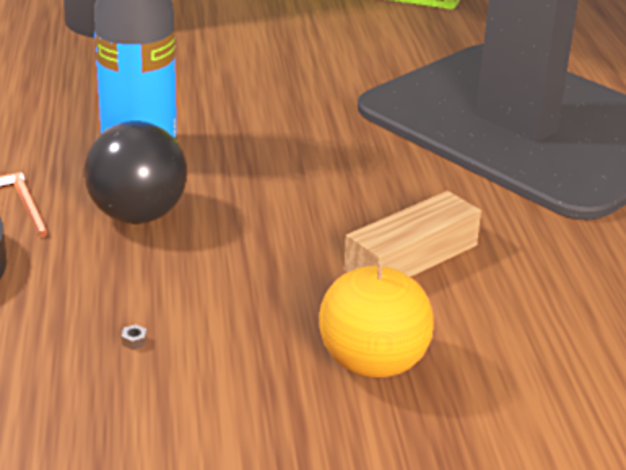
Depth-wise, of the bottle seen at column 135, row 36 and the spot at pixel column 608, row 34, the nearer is the bottle seen at column 135, row 36.
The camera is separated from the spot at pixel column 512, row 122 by 34.9 inches.
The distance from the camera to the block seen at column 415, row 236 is 29.2 inches.
